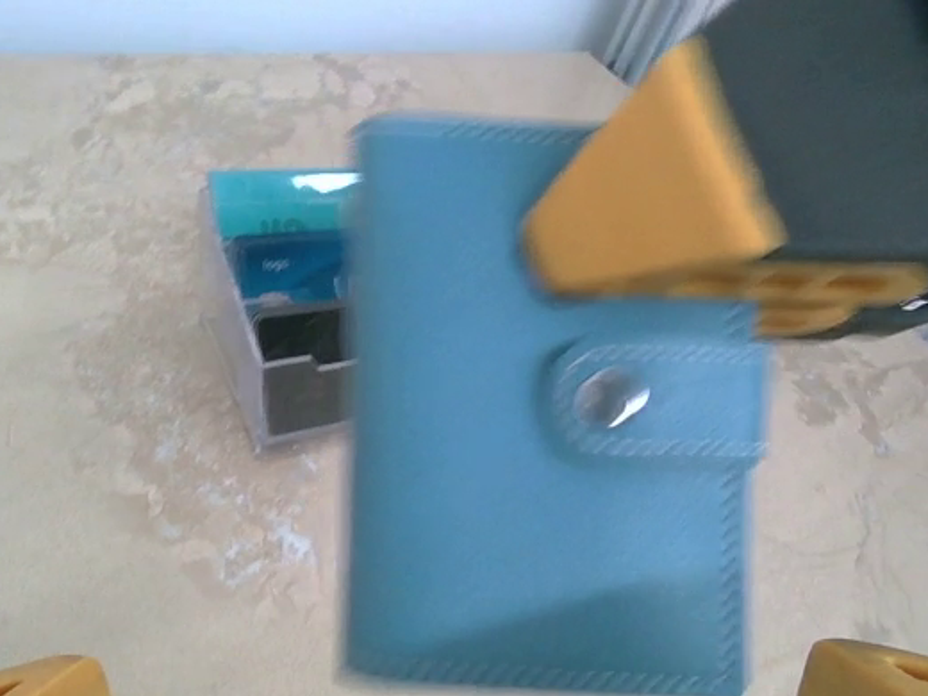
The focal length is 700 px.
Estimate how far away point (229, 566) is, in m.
0.29
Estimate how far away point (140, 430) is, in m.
0.31
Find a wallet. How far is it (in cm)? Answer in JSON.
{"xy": [557, 450], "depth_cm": 12.3}
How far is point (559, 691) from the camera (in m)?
0.12
